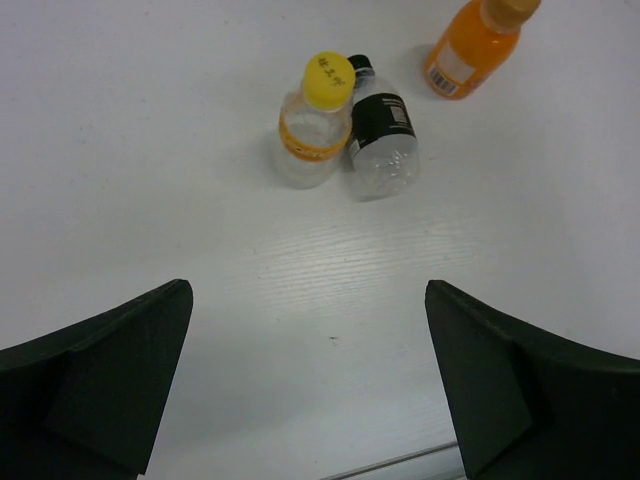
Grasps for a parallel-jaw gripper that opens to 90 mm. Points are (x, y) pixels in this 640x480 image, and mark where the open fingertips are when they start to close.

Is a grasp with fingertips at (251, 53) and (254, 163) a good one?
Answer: No

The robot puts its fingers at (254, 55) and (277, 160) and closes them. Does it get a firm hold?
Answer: No

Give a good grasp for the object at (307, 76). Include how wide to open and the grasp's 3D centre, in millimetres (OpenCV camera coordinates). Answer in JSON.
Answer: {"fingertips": [[278, 104], [367, 115]], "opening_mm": 61, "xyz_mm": [1, -92, 264]}

